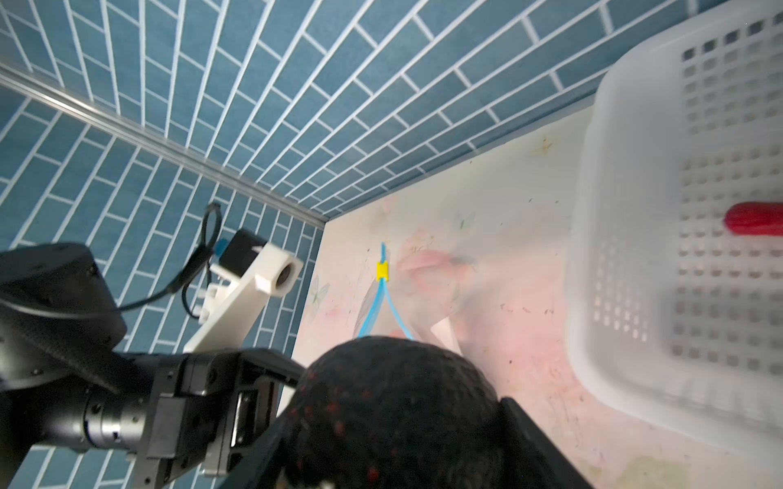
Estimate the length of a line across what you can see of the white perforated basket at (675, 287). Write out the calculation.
Real size ≈ 26.4 cm
Opposite edges: (674, 27), (674, 429)
Size in the image = 429 - 27 = 402 px
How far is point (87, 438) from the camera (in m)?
0.149
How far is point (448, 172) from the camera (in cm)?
51.1
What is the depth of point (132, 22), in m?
0.395
